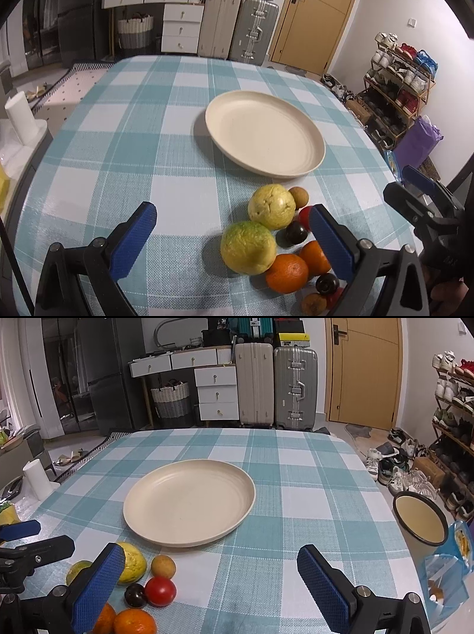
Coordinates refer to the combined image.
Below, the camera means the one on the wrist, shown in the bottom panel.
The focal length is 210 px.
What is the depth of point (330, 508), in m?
0.281
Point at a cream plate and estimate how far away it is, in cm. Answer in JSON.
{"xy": [188, 502], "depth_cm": 32.2}
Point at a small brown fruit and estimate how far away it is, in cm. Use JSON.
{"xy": [163, 565], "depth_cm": 20.9}
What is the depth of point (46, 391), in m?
1.954
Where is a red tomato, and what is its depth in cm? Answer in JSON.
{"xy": [161, 590], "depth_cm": 18.2}
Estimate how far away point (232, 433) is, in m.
0.543
